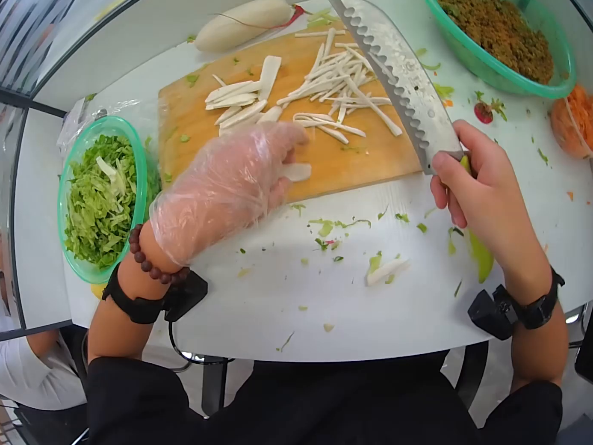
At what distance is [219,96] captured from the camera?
11.22 inches

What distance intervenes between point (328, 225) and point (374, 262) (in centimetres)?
6.3

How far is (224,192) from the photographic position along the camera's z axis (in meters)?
0.193

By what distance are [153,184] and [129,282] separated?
14.1 cm

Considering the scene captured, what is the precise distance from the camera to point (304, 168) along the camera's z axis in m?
0.265

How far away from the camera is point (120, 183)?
0.879 feet

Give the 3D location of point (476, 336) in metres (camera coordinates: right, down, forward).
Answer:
(0.214, 0.131, 0.233)

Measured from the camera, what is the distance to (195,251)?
7.79 inches

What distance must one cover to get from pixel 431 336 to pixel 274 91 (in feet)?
1.095

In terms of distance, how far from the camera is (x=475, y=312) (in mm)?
209

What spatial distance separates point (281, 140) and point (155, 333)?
0.328 metres

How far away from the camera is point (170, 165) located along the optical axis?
31.6 cm

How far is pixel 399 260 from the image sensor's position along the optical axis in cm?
26.3

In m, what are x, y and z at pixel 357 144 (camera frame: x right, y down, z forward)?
(0.064, -0.081, 0.260)

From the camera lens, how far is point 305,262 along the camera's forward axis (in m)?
0.286

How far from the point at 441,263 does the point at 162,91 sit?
442 millimetres

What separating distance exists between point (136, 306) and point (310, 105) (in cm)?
28.0

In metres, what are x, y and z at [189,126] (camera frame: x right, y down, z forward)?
(-0.140, -0.127, 0.311)
